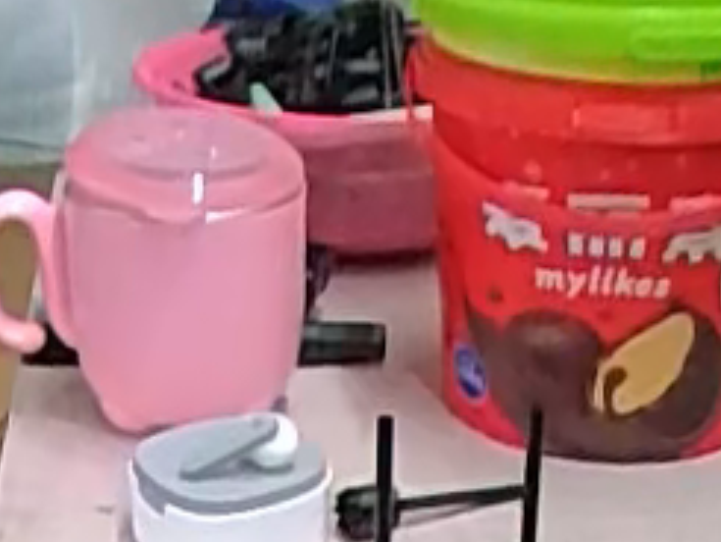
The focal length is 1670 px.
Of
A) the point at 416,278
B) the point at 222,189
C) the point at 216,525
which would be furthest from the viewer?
the point at 416,278

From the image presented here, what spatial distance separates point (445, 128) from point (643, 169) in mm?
62

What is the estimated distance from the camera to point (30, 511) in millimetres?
513

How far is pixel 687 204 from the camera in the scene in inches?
20.06

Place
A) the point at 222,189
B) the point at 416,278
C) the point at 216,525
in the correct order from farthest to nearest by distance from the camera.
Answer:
the point at 416,278, the point at 222,189, the point at 216,525

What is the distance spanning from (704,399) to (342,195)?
0.197m

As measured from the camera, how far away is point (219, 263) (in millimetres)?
535

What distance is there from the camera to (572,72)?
49.1cm

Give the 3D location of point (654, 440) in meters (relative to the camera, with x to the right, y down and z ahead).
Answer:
(0.094, 0.054, 0.546)

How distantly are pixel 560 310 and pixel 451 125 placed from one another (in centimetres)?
6.8

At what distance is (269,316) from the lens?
56.7cm

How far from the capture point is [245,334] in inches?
22.76

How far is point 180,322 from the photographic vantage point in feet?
1.921

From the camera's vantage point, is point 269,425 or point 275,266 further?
point 275,266

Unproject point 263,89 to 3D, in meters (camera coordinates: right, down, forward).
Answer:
(-0.041, -0.077, 0.706)

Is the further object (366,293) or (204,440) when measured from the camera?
(366,293)

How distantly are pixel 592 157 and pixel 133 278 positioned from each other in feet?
0.544

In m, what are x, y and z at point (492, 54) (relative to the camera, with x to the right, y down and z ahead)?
(0.040, -0.066, 0.511)

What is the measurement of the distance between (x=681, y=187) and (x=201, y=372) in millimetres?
194

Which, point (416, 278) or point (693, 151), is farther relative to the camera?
point (416, 278)

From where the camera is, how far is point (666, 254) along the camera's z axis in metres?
0.518

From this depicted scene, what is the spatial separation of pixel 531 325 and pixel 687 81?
0.305 ft

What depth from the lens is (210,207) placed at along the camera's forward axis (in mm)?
521
